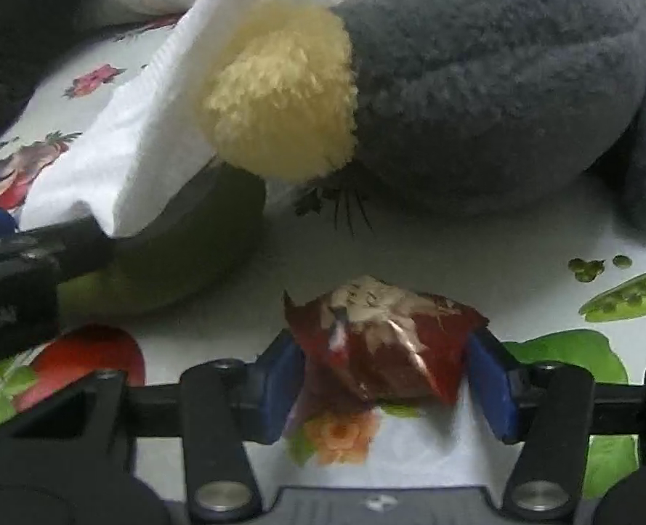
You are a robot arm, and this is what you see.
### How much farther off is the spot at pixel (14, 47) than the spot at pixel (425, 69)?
27.5 centimeters

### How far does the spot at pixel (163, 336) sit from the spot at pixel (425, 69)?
14.6 centimeters

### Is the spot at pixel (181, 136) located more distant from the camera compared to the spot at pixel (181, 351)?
no

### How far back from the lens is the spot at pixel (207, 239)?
20.3 centimeters

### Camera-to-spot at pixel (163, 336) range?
21.1 centimeters

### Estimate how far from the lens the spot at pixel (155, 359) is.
20.4 centimeters

